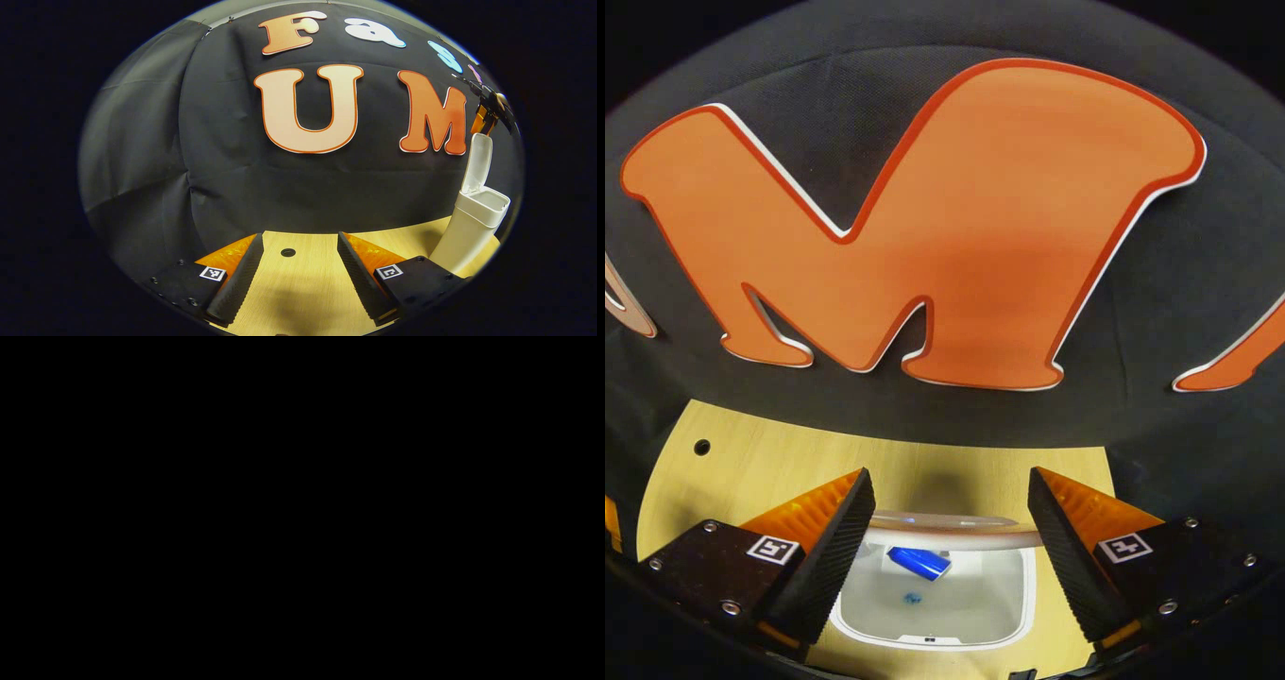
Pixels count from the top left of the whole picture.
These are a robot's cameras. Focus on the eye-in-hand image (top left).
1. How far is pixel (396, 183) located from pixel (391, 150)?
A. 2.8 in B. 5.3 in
B
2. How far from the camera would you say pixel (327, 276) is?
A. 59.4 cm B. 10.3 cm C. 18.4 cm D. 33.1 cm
D
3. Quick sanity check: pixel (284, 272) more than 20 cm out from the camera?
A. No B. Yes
B
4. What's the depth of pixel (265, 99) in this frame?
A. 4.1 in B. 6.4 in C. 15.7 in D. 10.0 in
C
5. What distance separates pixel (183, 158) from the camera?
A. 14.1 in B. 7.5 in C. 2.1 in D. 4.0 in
A
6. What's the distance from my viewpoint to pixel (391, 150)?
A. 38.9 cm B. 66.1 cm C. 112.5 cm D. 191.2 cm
A
